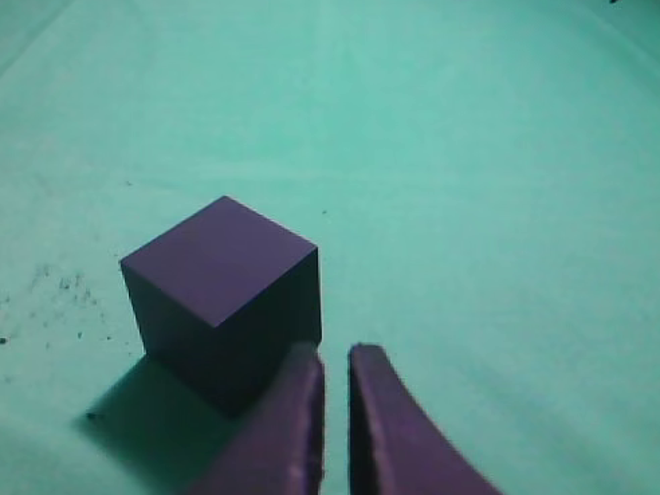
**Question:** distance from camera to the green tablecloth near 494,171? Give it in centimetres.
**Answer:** Maybe 38.4 centimetres.

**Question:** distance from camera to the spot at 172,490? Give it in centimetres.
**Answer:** Maybe 24.0 centimetres.

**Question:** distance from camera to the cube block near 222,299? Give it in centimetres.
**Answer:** Maybe 23.4 centimetres.

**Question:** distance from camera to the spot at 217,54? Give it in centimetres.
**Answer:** Maybe 51.1 centimetres.

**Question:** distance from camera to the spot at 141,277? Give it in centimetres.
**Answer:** Maybe 24.6 centimetres.

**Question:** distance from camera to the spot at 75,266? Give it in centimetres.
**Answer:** Maybe 33.0 centimetres.

